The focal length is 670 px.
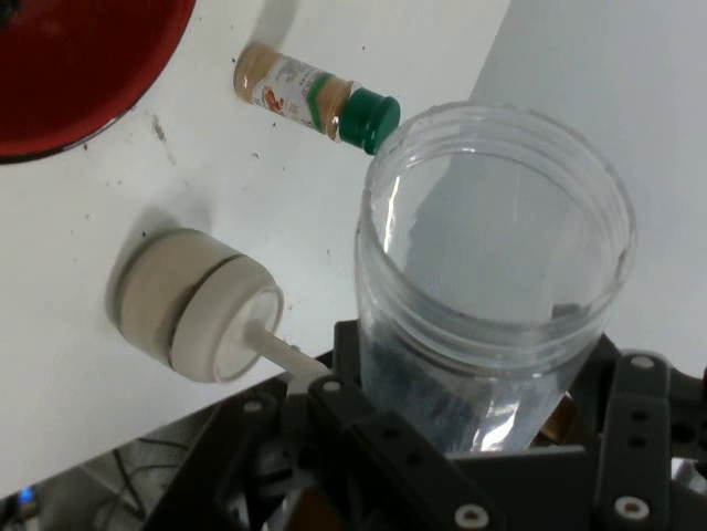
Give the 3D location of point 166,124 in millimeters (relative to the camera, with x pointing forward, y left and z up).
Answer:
(379, 106, 79)

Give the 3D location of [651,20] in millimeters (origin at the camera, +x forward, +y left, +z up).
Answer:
(848, -373, 308)

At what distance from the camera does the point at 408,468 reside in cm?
10.2

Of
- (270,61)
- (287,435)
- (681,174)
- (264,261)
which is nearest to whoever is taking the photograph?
(287,435)

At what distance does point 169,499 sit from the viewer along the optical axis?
0.354ft

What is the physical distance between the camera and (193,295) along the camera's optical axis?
1.243 feet

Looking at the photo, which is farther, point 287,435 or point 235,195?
point 235,195

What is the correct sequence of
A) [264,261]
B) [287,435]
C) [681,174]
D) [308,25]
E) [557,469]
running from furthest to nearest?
[681,174] → [264,261] → [308,25] → [287,435] → [557,469]

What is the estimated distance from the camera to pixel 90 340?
40.6 cm

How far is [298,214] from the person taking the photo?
0.580 metres

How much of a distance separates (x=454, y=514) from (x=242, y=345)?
1.051ft

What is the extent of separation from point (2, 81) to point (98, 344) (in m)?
0.210

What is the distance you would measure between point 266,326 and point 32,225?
0.492 feet

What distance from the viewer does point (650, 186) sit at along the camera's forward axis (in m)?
0.920

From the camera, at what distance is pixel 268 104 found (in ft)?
1.353

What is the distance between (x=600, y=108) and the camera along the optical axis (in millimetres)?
914

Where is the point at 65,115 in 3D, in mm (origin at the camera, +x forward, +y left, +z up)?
(245, 105, 54)

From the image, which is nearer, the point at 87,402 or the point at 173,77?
the point at 173,77

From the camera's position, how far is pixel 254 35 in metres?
0.414

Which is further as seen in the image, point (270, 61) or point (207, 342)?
point (270, 61)

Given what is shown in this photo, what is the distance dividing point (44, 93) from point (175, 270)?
0.156 m

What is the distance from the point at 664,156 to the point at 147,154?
74.8 cm
